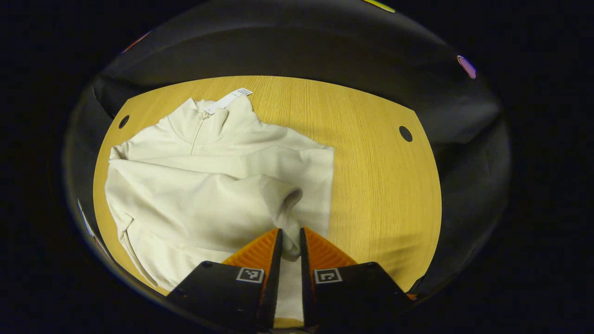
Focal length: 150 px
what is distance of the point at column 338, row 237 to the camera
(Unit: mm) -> 197
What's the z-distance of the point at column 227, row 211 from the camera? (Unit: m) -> 0.169
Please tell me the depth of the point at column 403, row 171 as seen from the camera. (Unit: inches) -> 10.1
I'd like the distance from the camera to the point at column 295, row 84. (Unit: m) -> 0.290
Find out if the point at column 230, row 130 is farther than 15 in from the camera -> no
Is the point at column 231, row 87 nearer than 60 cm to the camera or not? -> yes
